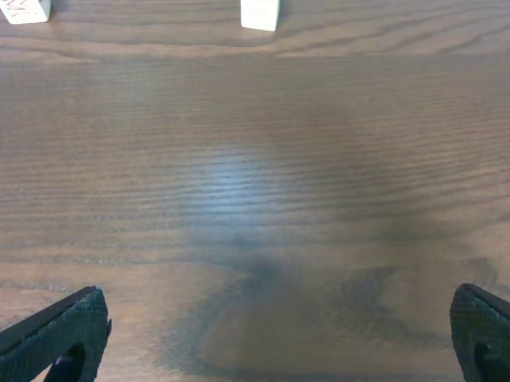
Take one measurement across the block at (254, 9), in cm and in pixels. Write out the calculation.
True size ≈ 3.2 cm
Opposite edges: (241, 9), (279, 9)
Size in the image = 279 − 241 = 38 px
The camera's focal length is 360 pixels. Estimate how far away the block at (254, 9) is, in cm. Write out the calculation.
Distance from the camera = focal length × true size / size in the image = 360 × 3.2 / 38 = 30.3 cm
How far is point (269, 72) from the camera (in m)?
0.278
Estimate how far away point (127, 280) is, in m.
0.189
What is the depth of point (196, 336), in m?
0.177
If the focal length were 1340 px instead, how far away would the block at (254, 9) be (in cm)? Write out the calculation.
Distance from the camera = focal length × true size / size in the image = 1340 × 3.2 / 38 = 112.8 cm
